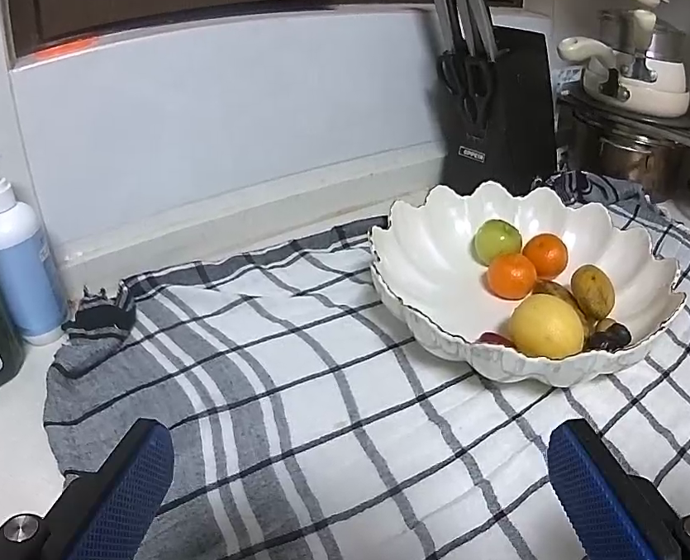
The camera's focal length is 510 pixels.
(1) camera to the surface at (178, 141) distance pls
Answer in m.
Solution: About 0.498 m.
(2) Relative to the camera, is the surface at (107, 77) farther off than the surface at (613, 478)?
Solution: Yes.
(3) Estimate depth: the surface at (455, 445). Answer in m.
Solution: About 0.335 m.
